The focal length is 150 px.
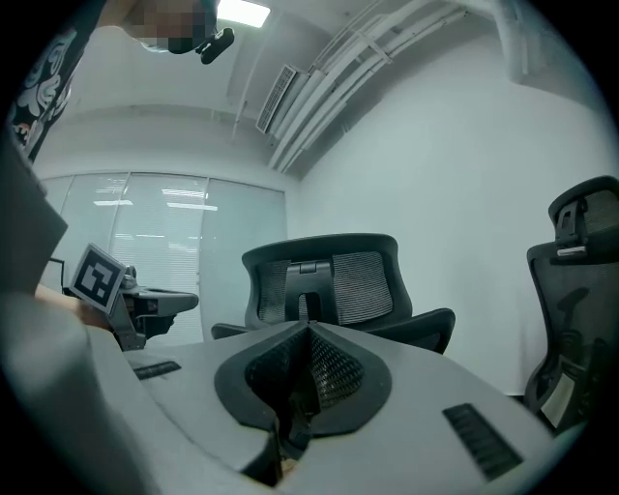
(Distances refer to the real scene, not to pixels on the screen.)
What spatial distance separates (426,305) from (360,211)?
936 millimetres

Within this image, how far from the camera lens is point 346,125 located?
144.4 centimetres

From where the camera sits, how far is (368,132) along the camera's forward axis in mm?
1196

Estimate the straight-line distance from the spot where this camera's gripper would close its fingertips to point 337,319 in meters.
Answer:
0.07

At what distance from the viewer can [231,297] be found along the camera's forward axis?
1.41 m

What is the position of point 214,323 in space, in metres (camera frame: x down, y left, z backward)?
(0.805, 0.991, -1.245)

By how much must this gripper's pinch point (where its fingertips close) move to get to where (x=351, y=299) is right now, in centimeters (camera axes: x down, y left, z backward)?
(3.1, -7.1, -11.0)

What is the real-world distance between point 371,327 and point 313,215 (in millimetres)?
1804

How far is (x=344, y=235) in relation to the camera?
19.3 centimetres

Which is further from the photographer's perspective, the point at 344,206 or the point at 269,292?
the point at 344,206

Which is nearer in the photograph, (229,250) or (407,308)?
(407,308)

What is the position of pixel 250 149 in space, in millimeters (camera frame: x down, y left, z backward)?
(-1460, 901, -1898)

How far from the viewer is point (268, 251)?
0.719 ft

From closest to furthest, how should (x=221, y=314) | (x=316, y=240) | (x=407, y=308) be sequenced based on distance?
(x=316, y=240)
(x=407, y=308)
(x=221, y=314)

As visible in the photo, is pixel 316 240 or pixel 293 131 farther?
pixel 293 131

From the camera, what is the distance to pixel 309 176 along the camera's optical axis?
2.08 metres

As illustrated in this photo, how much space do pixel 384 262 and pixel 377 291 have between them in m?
0.05

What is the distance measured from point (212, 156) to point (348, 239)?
2.26m

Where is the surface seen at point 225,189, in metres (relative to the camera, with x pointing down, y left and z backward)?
(-0.708, 1.059, -1.619)

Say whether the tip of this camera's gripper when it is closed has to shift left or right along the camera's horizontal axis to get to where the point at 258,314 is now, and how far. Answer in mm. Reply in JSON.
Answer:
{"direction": "left", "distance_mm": 100}

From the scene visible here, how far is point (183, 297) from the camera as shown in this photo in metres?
0.19

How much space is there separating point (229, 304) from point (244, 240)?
0.73 m

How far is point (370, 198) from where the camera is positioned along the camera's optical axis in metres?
1.21

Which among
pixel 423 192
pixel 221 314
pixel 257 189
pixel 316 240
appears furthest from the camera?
pixel 257 189

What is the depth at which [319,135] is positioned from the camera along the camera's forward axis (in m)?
1.90

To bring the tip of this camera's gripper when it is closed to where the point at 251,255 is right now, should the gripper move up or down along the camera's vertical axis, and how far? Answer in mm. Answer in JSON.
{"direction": "up", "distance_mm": 36}

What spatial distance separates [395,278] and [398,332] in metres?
0.09
